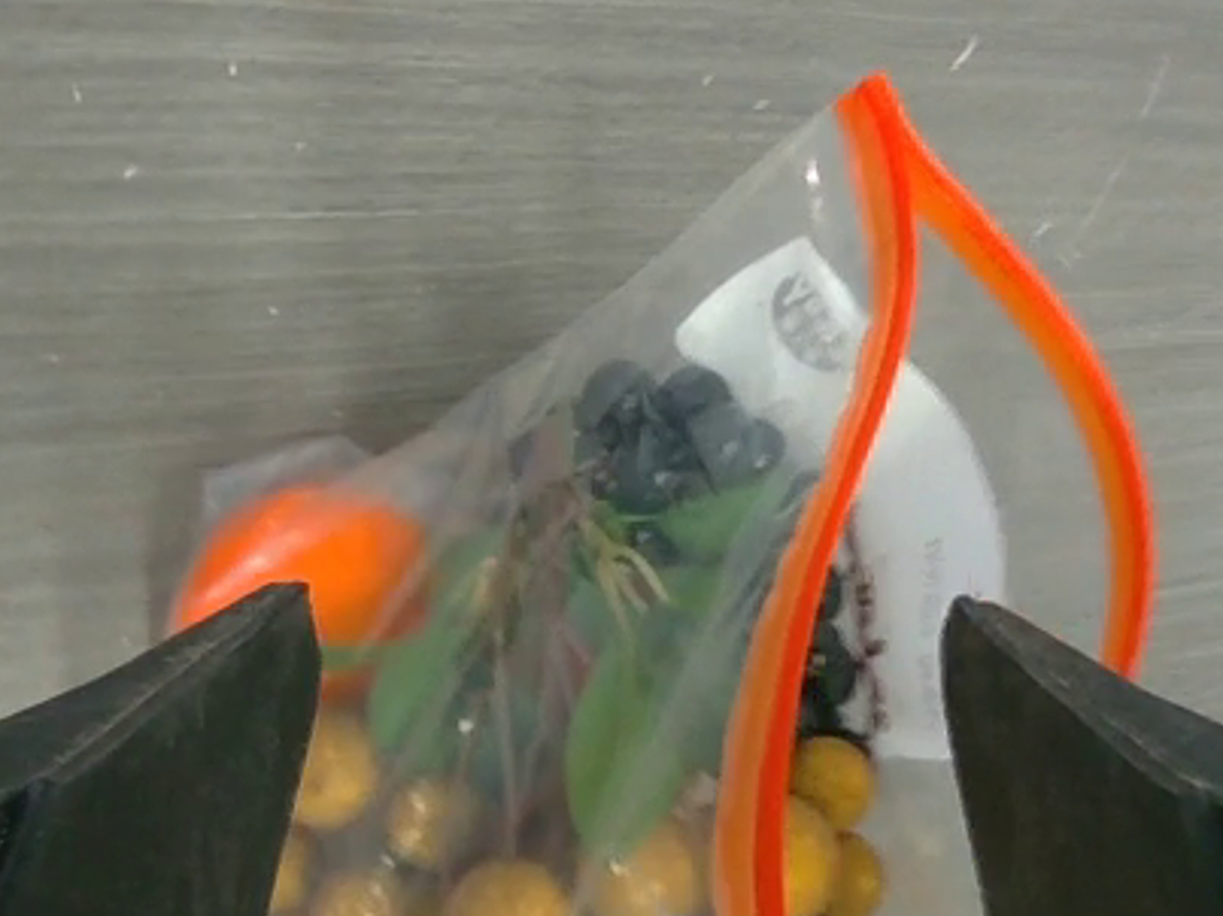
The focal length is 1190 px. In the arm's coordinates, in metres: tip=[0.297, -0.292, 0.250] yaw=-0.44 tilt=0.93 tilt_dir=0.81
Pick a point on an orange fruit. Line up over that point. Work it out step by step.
Orange fruit: at (356, 550)
Spot straight below the gripper: (378, 537)
Gap right in the picture: about -0.005 m
Gap up in the picture: about -0.003 m
Picture right, in the arm's axes = (cos(yaw), sin(yaw)) = (cos(-0.44), sin(-0.44)) = (0.905, -0.426)
Picture up, in the arm's axes = (-sin(yaw), cos(yaw)) = (0.426, 0.905)
Move = gap right * picture right + gap up * picture up = -0.005 * (0.905, -0.426) + (-0.003) * (0.426, 0.905) = (-0.006, -0.001) m
Target = tip + move = (0.297, -0.292) + (-0.006, -0.001) = (0.291, -0.293) m
Distance to move = sqrt((-0.006)^2 + (-0.001)^2) = 0.006 m
Lined up already (within 0.02 m)? 0.006 < 0.02, so yes
